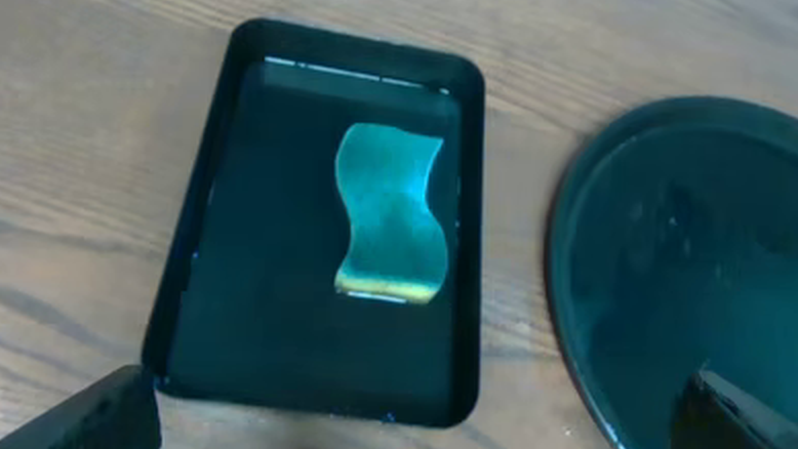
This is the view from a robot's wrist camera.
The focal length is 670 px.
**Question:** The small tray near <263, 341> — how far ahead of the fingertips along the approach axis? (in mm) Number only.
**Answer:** 247

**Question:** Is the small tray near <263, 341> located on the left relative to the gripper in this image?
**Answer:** Yes.

